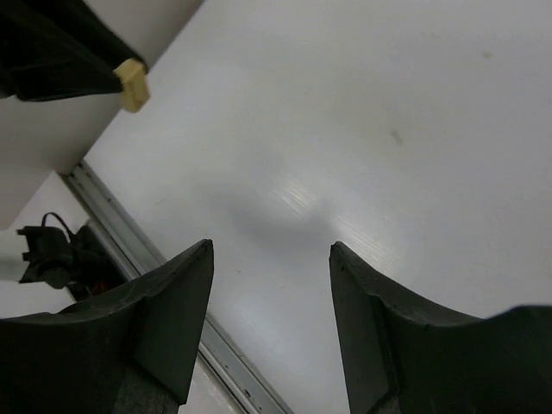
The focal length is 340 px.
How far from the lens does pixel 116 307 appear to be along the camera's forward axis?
77 millimetres

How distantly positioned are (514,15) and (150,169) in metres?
0.649

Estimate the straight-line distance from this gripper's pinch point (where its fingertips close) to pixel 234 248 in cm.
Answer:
40.4

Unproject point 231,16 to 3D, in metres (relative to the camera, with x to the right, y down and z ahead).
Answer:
(-0.108, -0.389, 0.696)

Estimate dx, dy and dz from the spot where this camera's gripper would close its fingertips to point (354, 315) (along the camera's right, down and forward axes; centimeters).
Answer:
(2.7, 1.4, -4.9)

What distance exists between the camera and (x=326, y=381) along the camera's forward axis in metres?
0.436

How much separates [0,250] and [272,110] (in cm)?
45.7

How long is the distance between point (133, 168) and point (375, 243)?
19.72 inches

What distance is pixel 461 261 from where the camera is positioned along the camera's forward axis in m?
0.415

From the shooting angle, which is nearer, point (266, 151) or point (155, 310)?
point (155, 310)

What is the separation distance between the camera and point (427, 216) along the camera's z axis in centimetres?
44.5

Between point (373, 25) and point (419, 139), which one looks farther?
point (373, 25)

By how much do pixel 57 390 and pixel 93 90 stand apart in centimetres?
24.0

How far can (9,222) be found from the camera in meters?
0.771

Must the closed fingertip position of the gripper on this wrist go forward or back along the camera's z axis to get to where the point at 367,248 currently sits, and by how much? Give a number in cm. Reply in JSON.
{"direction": "forward", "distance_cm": 31.3}

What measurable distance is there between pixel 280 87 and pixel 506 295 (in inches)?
18.02

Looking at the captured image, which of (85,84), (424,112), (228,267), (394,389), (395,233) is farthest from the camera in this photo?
(228,267)

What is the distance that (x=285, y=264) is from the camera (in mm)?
501

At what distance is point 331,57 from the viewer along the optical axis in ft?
1.876

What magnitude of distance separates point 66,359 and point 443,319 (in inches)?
2.62

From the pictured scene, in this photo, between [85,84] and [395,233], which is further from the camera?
[395,233]

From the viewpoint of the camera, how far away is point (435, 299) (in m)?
0.415

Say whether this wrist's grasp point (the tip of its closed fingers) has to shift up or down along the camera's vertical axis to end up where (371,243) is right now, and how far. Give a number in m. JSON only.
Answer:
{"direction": "down", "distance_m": 0.034}

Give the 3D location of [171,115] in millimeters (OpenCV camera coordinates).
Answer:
(-228, -181, 684)

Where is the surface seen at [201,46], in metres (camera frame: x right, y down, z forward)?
(-0.172, -0.332, 0.706)

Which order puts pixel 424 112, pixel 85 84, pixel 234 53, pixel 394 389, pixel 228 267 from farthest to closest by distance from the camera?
pixel 234 53, pixel 228 267, pixel 424 112, pixel 85 84, pixel 394 389

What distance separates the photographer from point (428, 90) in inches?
19.33
